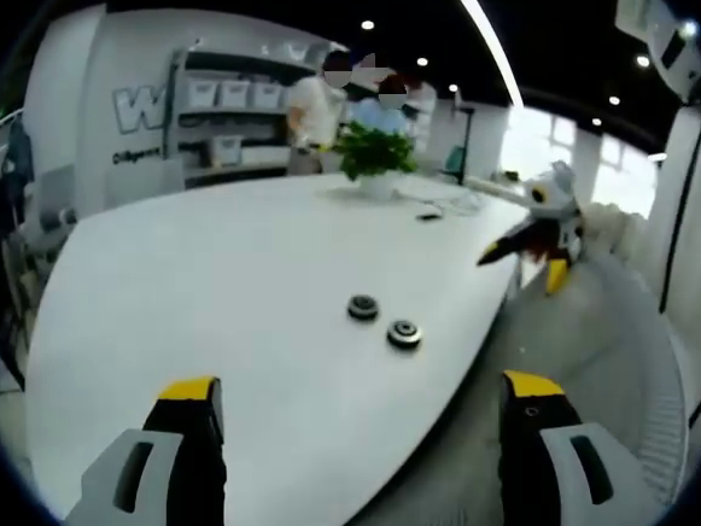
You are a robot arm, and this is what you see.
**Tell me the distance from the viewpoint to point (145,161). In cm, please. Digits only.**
172.4

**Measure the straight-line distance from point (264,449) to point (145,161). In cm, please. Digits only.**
269.9

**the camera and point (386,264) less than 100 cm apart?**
yes

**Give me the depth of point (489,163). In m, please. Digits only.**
4.226

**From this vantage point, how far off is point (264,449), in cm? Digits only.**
16.5

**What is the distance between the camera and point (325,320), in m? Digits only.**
0.331

